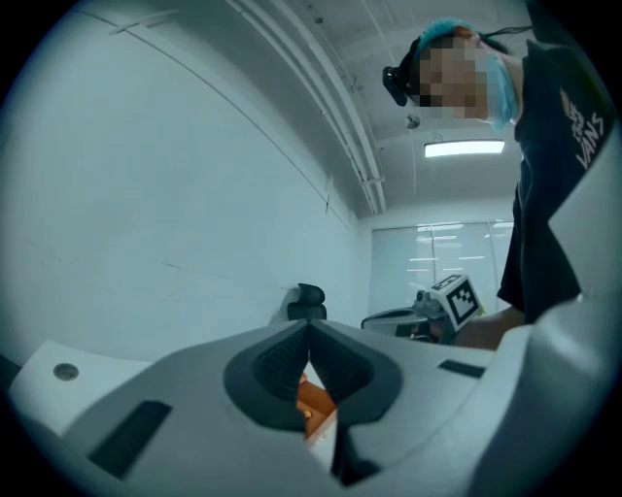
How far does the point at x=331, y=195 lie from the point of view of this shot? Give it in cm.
about 192.9cm
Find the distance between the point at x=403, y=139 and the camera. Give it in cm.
about 182.9cm
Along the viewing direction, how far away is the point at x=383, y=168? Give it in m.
about 2.684m
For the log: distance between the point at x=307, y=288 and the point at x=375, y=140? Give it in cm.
about 259.3cm
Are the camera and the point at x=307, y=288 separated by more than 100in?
no
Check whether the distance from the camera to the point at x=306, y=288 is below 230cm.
yes
